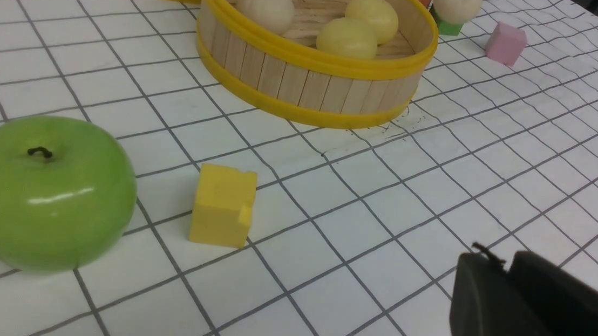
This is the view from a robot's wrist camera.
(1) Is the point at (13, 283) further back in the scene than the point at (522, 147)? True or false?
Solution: False
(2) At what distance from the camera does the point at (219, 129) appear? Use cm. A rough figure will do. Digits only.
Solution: 37
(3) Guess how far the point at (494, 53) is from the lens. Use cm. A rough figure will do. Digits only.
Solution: 59
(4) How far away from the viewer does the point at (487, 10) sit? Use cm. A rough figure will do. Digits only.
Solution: 73
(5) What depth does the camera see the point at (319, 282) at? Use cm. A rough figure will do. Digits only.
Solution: 29
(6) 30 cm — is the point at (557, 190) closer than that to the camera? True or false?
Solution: False
